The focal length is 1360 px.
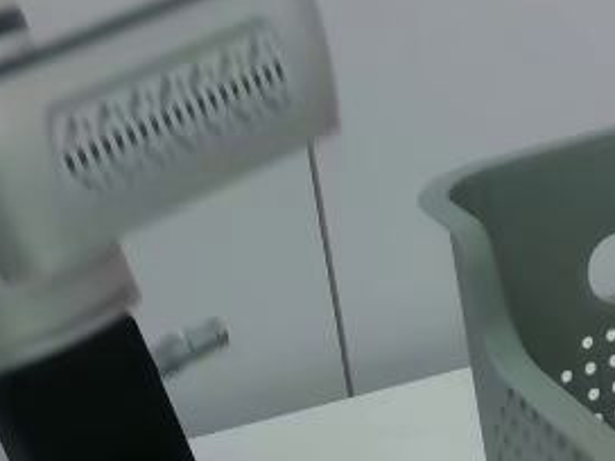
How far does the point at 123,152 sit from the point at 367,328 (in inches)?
19.43

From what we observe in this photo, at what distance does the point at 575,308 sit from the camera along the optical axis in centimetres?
49.2

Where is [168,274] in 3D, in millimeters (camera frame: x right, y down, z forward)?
(-80, 25, 789)

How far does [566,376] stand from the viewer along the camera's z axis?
499 millimetres

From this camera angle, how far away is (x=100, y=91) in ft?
1.121

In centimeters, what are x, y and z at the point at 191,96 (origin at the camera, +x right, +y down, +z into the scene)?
(-3.0, -3.4, 34.9)

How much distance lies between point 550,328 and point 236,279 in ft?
1.091

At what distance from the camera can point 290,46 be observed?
1.182ft

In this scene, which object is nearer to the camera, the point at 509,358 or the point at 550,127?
the point at 509,358

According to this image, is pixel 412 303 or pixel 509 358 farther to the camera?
pixel 412 303

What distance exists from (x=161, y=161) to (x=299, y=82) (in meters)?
0.043

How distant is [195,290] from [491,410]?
0.385m

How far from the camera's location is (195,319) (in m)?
0.799

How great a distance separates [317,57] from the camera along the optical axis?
0.366 metres

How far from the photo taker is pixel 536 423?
1.265 feet

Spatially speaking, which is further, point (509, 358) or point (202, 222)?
point (202, 222)

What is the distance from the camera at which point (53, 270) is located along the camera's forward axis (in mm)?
345

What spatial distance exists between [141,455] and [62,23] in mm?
419

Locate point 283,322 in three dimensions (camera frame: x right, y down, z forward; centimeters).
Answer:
(-1.4, 5.4, 81.1)

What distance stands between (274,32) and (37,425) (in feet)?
0.399

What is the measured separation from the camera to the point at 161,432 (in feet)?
1.236
